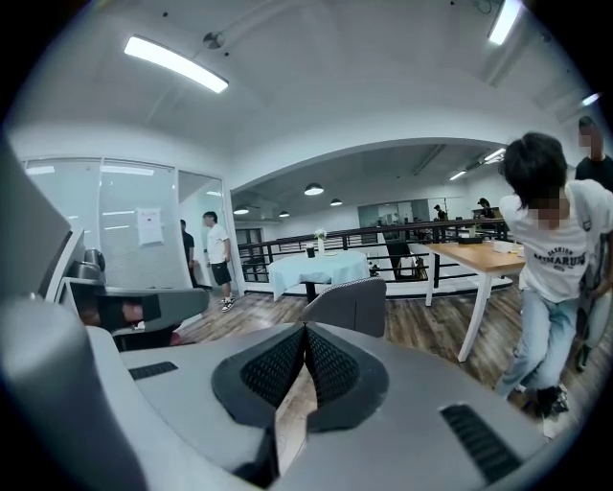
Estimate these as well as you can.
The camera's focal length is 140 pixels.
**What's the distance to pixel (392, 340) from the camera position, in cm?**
Approx. 107.6 centimeters

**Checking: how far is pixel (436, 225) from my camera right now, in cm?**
Approx. 152.0 centimeters

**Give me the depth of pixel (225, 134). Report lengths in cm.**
Approx. 231.3 centimeters

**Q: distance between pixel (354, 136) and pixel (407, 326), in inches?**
Approx. 96.4 inches

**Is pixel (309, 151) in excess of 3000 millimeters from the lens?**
Nope

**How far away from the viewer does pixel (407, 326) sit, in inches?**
Approx. 46.9 inches

